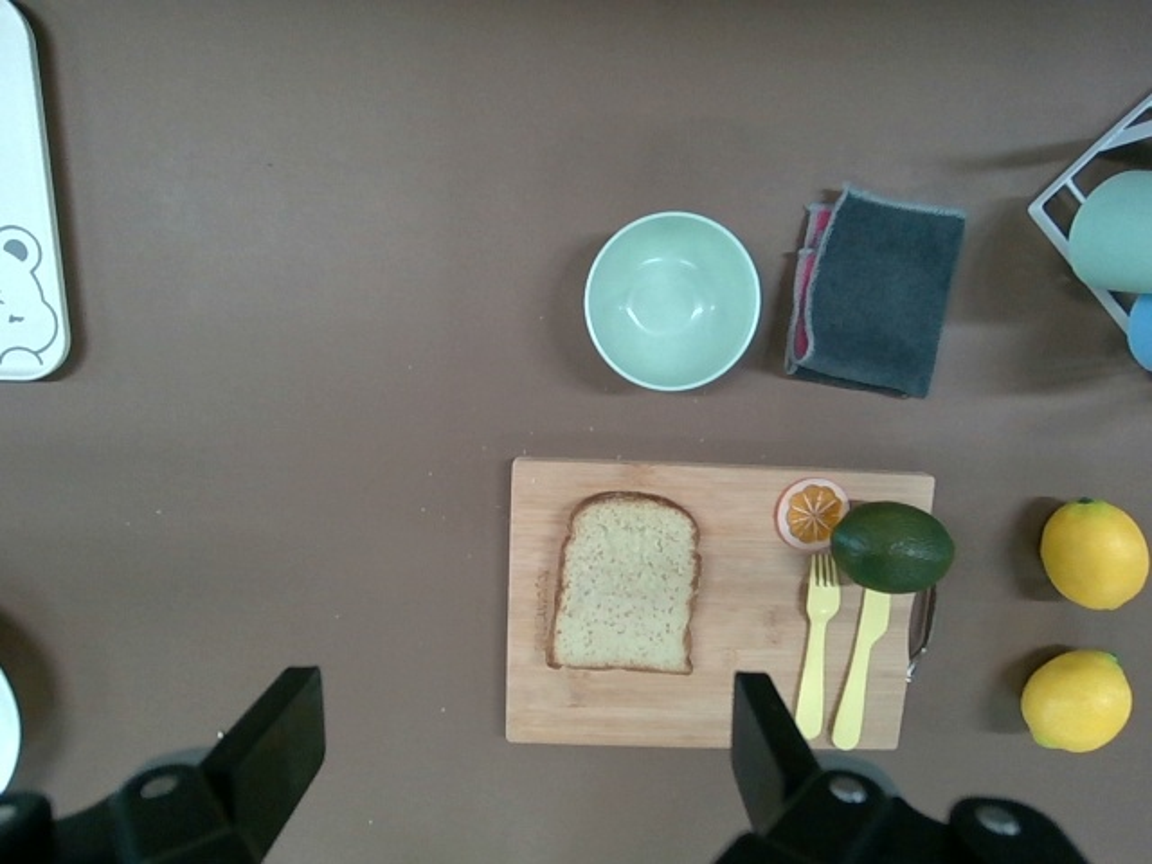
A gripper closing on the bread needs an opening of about 11 centimeters.
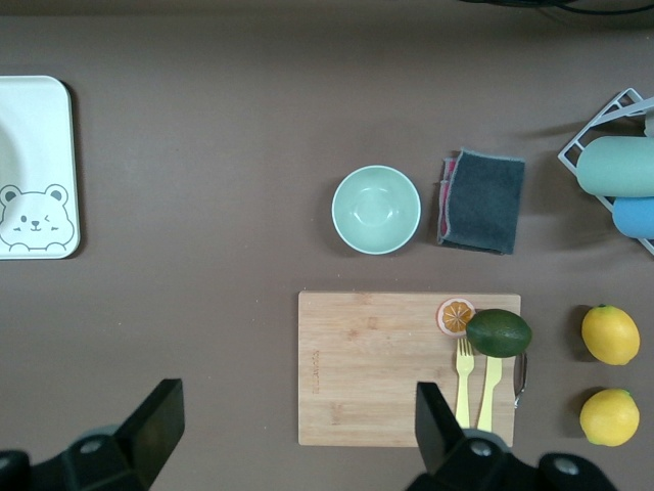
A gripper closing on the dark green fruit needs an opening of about 8 centimeters.
